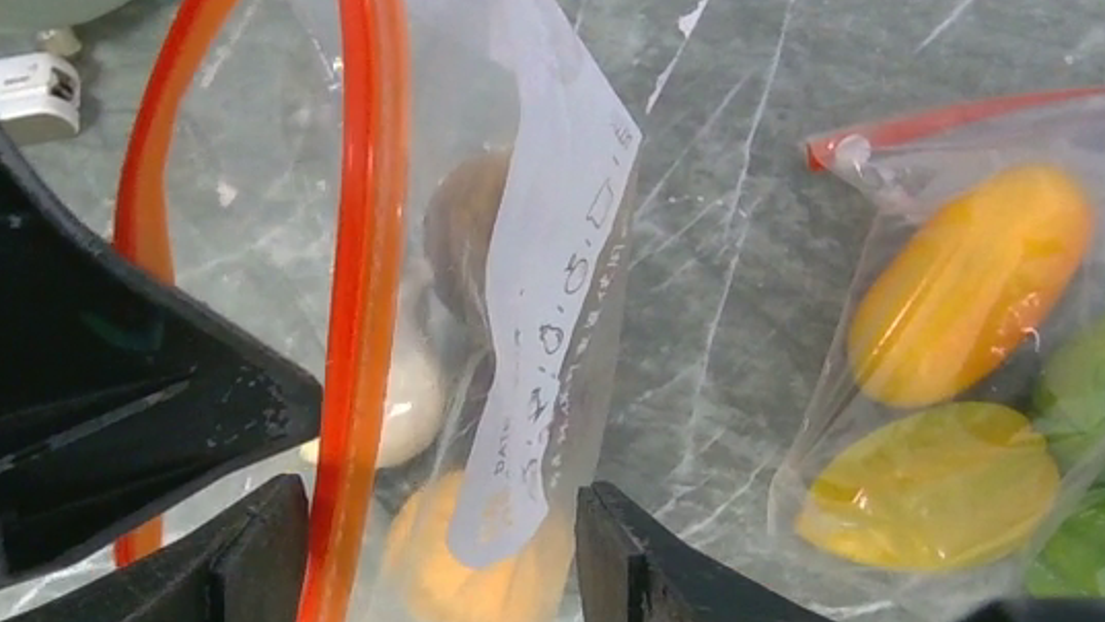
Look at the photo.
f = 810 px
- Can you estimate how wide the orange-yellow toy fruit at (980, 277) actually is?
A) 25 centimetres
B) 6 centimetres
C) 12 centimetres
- B) 6 centimetres
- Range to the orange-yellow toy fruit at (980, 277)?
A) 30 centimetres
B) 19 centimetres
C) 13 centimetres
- A) 30 centimetres
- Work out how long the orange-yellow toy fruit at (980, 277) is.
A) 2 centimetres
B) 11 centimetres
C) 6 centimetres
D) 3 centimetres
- B) 11 centimetres
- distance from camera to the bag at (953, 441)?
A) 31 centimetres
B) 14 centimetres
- A) 31 centimetres
